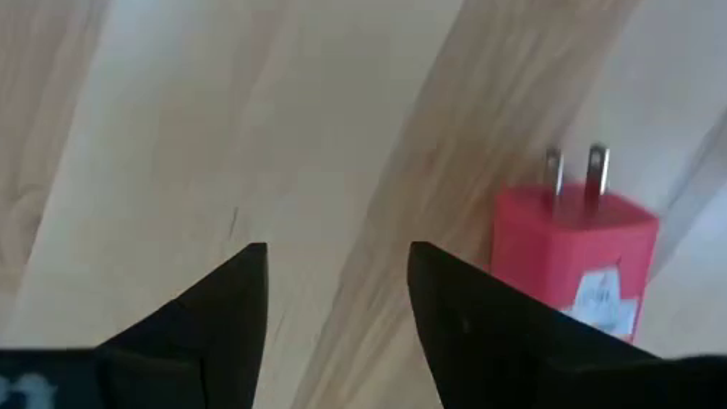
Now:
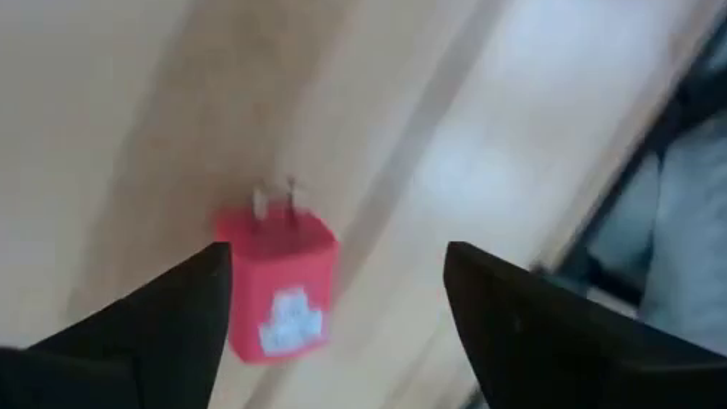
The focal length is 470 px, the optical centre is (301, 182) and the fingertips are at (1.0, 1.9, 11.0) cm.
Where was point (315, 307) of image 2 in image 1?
[629, 285]
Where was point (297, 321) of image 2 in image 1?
[605, 304]
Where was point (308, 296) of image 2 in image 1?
[620, 272]
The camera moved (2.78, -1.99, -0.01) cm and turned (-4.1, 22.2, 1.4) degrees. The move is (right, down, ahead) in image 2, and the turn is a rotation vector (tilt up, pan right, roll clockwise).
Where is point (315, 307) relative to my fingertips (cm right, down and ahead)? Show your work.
Match in image 1: (629, 285)
Lens distortion: small
Corrected for the turn = (629, 285) rotated by (4.1, -22.2, -1.4) degrees = (406, 232)
Shift in x = 406 - 315 = 91 px
Pixels from centre = 406 - 301 = 105 px
Depth = (focal length · move right - pixels from centre · move ahead) / shift = (470 · 2.78 - 105 · (-0.01)) / 91 = (1306.6 - (-1.05)) / 91 = 1307.65 / 91 = 14.4 cm
Right of the camera = (x - centre x) · depth / focal length = (315 - 301) · 14.4 / 470 = 0.4 cm
Down from the camera = (y - centre y) · depth / focal length = (307 - 182) · 14.4 / 470 = 3.8 cm
From the fingertips = (right, down, depth) - fingertips = (0.4, 3.8, 14.4) - (1.0, 1.9, 11.0) = (-0.6, 1.9, 3.4) cm
Between the fingers? no
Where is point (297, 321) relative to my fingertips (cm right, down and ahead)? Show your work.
Match in image 1: (605, 304)
Lens distortion: small
Corrected for the turn = (605, 304) rotated by (4.1, -22.2, -1.4) degrees = (389, 249)
Shift in x = 389 - 297 = 92 px
Pixels from centre = 389 - 301 = 88 px
Depth = (focal length · move right - pixels from centre · move ahead) / shift = (470 · 2.78 - 88 · (-0.01)) / 92 = (1306.6 - (-0.88)) / 92 = 1307.48 / 92 = 14.2 cm
Right of the camera = (x - centre x) · depth / focal length = (297 - 301) · 14.2 / 470 = -0.1 cm
Down from the camera = (y - centre y) · depth / focal length = (321 - 182) · 14.2 / 470 = 4.2 cm
From the fingertips = (right, down, depth) - fingertips = (-0.1, 4.2, 14.2) - (1.0, 1.9, 11.0) = (-1.1, 2.3, 3.2) cm
Between the fingers? no
